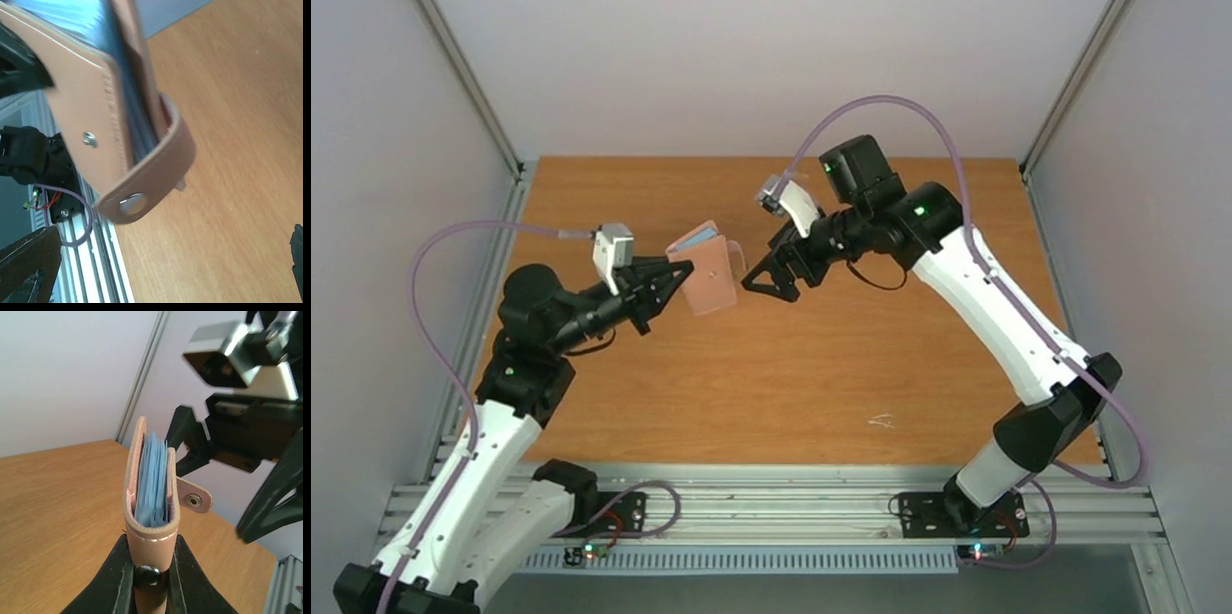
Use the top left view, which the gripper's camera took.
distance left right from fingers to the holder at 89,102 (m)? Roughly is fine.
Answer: left by 0.03 m
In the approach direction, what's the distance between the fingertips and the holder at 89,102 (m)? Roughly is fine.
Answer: about 0.02 m
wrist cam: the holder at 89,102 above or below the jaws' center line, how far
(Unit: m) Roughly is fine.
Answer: up by 0.05 m
